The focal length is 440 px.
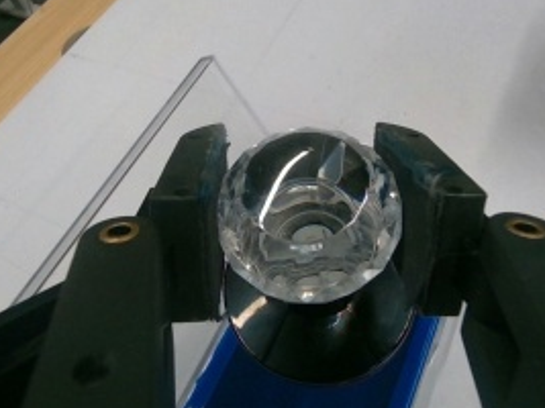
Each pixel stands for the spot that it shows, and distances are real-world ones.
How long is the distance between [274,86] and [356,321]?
21.2cm

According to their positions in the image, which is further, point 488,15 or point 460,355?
point 488,15

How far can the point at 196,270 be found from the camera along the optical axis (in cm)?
8.4

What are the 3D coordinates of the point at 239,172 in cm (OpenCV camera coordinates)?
(-0.7, -0.7, 9.3)

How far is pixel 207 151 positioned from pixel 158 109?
0.210 meters

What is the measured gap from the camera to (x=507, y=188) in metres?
0.227

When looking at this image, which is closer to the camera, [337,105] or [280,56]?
[337,105]

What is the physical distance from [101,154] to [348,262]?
23.3 centimetres

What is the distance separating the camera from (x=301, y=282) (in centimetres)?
8.7

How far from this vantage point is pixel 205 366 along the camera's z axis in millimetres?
191

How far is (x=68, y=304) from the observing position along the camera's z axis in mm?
62

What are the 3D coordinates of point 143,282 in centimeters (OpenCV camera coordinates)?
(-1.9, 1.2, 6.6)

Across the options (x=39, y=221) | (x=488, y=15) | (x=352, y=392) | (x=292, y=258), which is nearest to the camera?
(x=292, y=258)

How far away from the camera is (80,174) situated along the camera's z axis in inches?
10.78

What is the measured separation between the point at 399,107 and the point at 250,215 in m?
0.200

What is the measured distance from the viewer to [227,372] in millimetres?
188

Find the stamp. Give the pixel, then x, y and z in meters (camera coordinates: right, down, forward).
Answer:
(309,215), at (0.008, 0.002, 0.092)

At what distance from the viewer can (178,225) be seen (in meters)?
0.081
